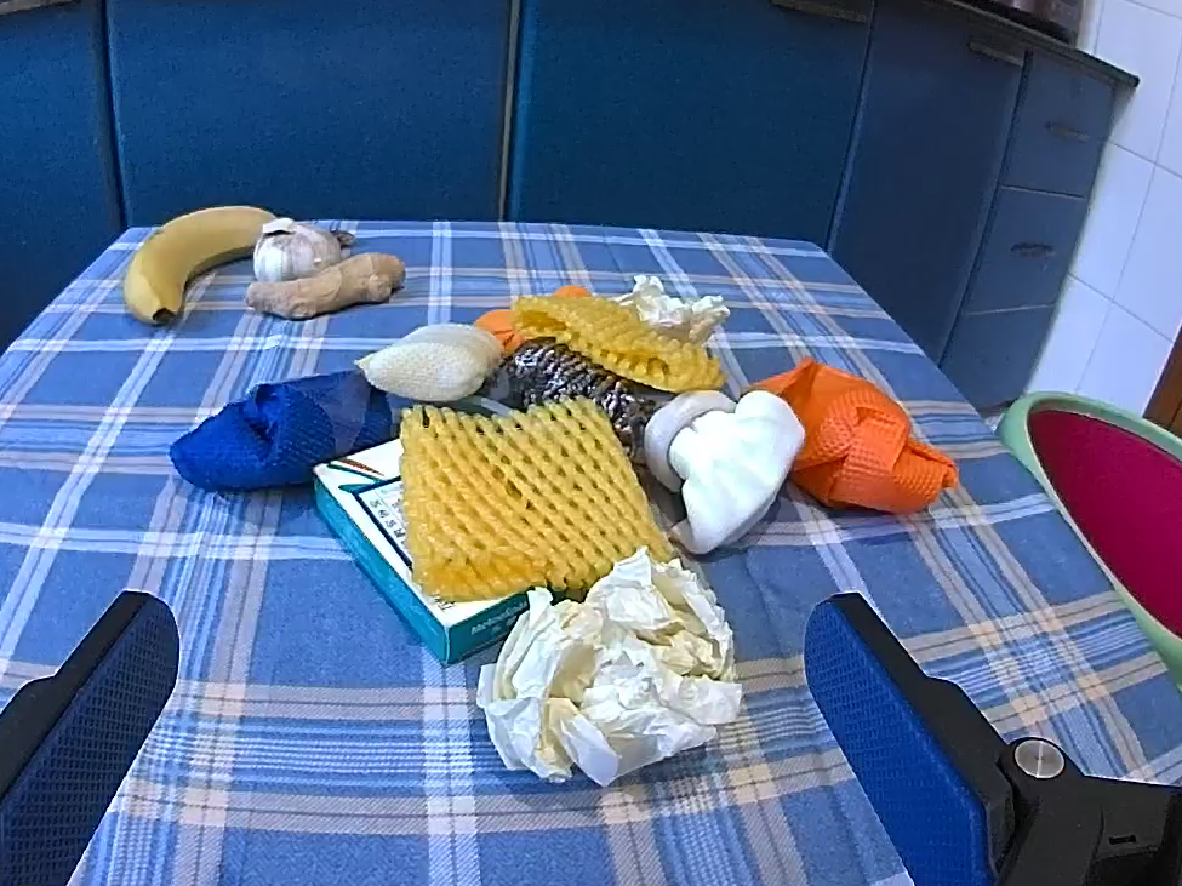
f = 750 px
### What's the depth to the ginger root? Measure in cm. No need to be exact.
42

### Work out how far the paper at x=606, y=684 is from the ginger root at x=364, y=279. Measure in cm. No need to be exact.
29

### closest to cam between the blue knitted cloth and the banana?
blue knitted cloth

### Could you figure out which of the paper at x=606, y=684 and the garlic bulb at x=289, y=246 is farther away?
garlic bulb

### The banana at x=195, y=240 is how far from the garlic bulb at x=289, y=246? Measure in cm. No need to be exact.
7

